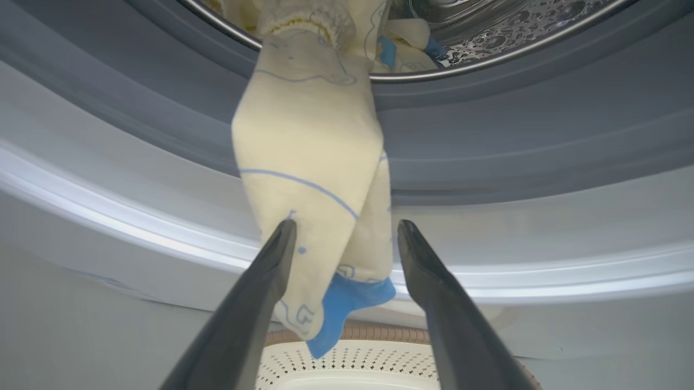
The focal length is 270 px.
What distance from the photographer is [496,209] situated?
0.452ft

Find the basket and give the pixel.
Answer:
(380, 357)

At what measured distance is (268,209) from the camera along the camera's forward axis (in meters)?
0.109

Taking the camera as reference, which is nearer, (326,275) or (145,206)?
(326,275)

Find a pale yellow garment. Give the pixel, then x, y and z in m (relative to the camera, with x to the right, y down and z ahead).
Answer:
(307, 162), at (-0.016, -0.011, 0.108)

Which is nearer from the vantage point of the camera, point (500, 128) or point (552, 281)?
point (500, 128)

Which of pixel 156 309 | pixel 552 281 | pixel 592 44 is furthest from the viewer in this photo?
pixel 156 309

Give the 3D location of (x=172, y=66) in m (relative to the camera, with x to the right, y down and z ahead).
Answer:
(-0.080, -0.057, 0.119)

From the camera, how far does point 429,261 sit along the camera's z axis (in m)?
0.082

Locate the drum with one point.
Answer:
[520,32]

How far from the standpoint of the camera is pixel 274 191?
109 mm

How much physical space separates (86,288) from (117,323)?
0.077 meters

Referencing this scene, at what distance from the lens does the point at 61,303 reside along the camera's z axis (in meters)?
0.354

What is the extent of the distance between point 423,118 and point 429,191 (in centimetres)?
3.6

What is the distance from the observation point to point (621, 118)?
8.7 cm

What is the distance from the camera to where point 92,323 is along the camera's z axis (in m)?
0.347

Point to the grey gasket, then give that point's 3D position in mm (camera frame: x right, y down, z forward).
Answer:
(515,146), at (67, -17, 104)

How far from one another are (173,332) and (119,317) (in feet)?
0.270

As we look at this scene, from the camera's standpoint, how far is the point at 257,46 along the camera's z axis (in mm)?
161

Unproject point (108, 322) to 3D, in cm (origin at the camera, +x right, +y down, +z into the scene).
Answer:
(-32.9, 18.4, 35.0)

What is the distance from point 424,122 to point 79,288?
0.521 m
